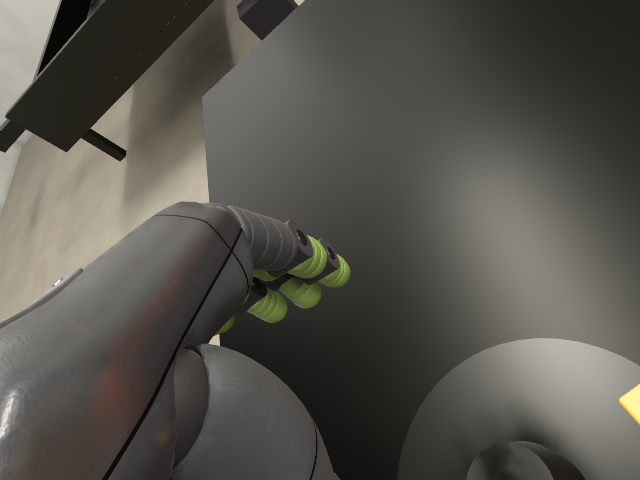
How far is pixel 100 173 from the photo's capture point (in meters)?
3.527

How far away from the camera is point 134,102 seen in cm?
373.1

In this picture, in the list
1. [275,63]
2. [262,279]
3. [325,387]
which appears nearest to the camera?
[262,279]

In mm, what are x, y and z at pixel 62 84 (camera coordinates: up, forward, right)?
(690, 2281, -1143)

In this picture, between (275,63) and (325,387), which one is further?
(275,63)

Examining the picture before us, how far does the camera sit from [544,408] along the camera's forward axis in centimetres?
27.0

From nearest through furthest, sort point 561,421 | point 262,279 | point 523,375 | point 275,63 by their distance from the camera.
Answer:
point 262,279 → point 561,421 → point 523,375 → point 275,63

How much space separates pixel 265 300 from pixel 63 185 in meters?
4.208

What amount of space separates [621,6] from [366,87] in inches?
9.90

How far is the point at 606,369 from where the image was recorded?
0.260m

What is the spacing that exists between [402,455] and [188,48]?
3.636 metres

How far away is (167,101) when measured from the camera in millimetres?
3324

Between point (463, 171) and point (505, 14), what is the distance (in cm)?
17.2

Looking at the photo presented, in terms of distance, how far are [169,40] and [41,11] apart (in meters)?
3.089

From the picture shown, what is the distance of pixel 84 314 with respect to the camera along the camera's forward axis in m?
0.088

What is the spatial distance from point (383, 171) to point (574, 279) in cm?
21.3

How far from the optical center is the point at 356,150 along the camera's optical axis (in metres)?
0.537

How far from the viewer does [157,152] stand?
3.061m

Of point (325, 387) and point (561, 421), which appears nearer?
point (561, 421)

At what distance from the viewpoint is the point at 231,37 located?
3117 mm

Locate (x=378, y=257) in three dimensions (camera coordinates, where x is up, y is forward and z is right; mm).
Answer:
(-15, 453, 52)

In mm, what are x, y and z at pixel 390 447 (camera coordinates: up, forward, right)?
(-148, 367, 50)

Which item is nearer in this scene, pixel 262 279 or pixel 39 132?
pixel 262 279
